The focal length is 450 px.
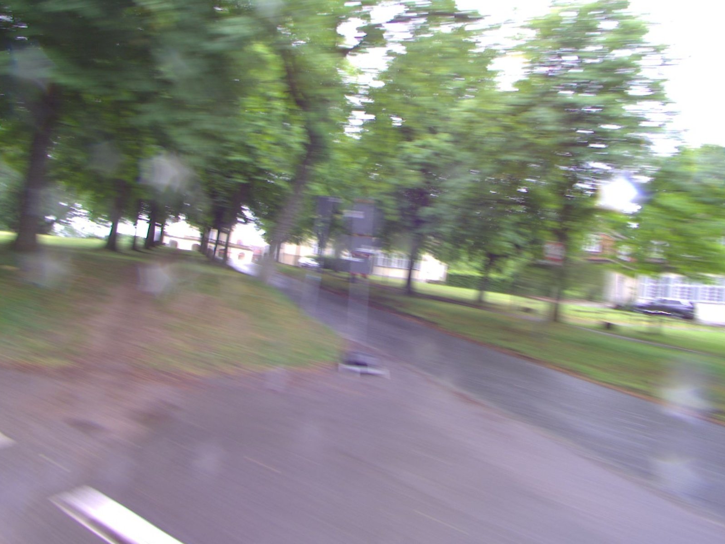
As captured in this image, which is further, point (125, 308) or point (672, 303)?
point (672, 303)

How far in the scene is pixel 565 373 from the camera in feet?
35.8

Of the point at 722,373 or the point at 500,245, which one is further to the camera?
the point at 500,245

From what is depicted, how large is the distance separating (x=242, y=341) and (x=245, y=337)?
0.15 meters

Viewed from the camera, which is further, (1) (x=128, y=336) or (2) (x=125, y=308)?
(2) (x=125, y=308)

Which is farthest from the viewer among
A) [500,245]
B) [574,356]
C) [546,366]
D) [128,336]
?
[500,245]

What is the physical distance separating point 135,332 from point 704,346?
1709 centimetres

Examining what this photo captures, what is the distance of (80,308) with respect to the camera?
7.12 metres

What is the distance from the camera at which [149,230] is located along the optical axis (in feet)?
122

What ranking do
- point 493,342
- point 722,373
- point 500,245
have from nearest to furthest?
point 722,373, point 493,342, point 500,245

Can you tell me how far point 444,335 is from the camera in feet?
49.2

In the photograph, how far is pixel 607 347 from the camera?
12.0m

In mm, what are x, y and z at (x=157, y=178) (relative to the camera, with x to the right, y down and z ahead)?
(-6352, -2780, 13890)

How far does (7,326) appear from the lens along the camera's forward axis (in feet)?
20.6

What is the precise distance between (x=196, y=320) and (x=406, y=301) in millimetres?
14903

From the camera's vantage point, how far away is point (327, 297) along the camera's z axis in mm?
24479

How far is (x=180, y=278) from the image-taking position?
31.5ft

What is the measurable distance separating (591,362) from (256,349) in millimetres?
8742

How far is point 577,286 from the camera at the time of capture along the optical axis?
4441 cm

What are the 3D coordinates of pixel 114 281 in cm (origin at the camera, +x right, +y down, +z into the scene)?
(-465, 17, 839)

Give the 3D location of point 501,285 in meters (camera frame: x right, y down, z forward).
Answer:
(15.74, 1.47, 50.59)

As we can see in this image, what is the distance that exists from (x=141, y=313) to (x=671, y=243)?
18516 mm

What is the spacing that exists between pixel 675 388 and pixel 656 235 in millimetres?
11737
